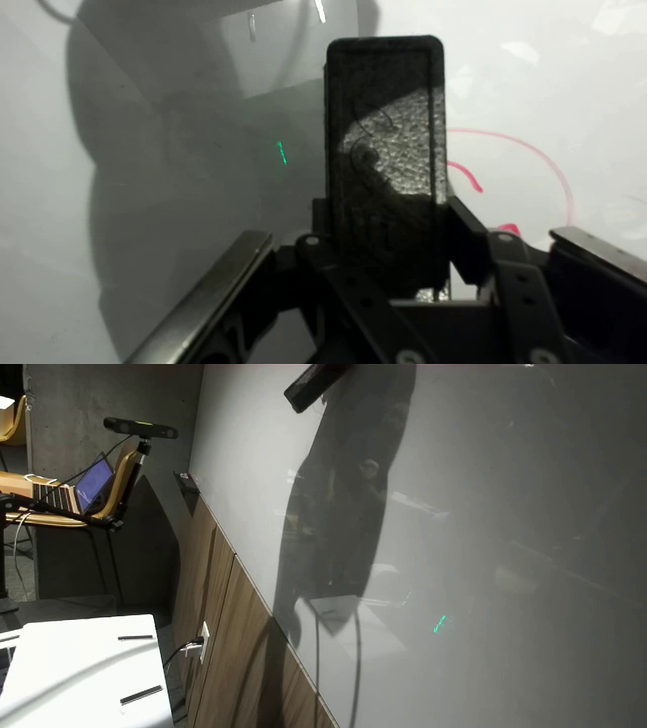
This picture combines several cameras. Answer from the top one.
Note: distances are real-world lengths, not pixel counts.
Euclidean distance point [332, 79] to point [453, 315]	10.3 cm
distance from camera to point [435, 212]	15.1 cm
estimated depth of point [332, 79]	15.5 cm
camera depth of point [487, 281]	11.1 cm
distance camera to point [414, 104]	15.7 cm
